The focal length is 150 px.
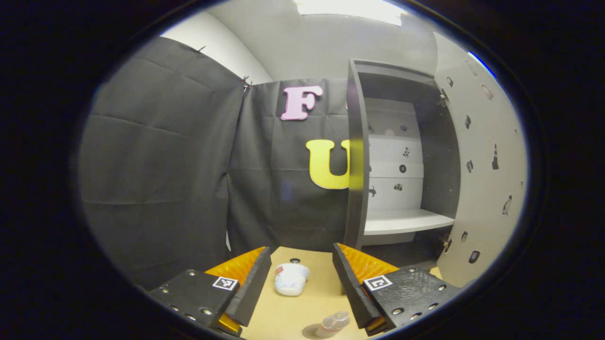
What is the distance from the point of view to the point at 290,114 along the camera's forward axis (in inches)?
39.46

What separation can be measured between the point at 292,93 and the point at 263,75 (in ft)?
5.581

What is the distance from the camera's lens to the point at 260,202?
0.953m

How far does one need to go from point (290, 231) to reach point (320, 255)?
264 millimetres

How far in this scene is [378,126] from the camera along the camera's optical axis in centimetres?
67.2

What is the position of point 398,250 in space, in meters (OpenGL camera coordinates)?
(0.466, -0.425, -0.530)

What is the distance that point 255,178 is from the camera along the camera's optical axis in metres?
0.965

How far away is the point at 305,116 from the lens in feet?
3.222

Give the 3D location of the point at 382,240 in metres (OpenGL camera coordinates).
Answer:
(0.407, -0.389, -0.613)

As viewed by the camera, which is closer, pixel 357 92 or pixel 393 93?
pixel 357 92

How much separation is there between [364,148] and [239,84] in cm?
125.7

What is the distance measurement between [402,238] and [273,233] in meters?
0.804

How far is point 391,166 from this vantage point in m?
0.641

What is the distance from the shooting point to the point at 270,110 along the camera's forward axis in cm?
102.9

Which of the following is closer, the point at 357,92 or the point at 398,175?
the point at 357,92

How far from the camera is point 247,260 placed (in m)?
0.111

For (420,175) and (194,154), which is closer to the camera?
(420,175)

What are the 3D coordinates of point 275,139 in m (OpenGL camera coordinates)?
(-0.176, 0.258, -0.989)

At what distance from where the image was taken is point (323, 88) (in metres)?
0.995

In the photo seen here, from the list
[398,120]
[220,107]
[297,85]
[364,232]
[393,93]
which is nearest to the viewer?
[364,232]

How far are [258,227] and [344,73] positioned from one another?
2.883m

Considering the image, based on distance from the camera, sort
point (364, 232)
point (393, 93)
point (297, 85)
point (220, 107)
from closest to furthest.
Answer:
point (364, 232) < point (393, 93) < point (220, 107) < point (297, 85)

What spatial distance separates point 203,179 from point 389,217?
38.87 inches
